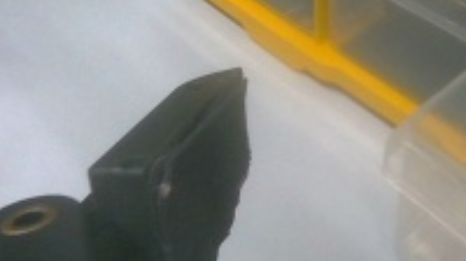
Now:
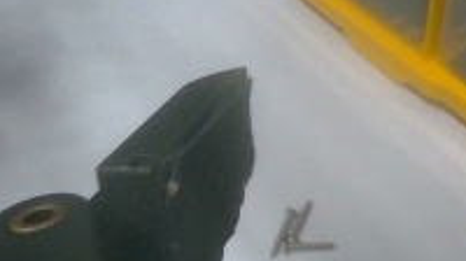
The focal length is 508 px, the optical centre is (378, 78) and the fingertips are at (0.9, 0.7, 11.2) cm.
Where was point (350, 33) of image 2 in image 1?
[249, 26]
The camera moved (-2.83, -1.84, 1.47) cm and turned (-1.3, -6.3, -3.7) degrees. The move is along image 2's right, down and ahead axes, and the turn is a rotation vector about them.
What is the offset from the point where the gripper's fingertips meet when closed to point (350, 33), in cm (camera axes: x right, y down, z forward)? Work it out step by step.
Match in image 1: (249, 26)
Lens distortion: small
With the camera's turn undone = (249, 26) rotated by (1.3, 6.3, 3.7) degrees = (311, 9)
Disparity in x = 311 − 350 = -39 px
Pixels from centre = 311 − 378 = -67 px
Depth = (focal length × move right − pixels from centre × move ahead) ÷ disparity = (508 × (-2.83) − (-67) × 1.47) ÷ (-39) = (-1437.64 − (-98.49)) ÷ (-39) = -1339.15 ÷ (-39) = 34.3 cm
Right of the camera = (x − centre x) × depth ÷ focal length = (350 − 378) × 34.3 ÷ 508 = -1.9 cm
Down from the camera = (y − centre y) × depth ÷ focal length = (33 − 78) × 34.3 ÷ 508 = -3.0 cm
Offset = (right, down, depth) − fingertips = (-1.9, -3.0, 34.3) − (0.9, 0.7, 11.2) = (-2.8, -3.7, 23.1) cm
Between the fingers? no
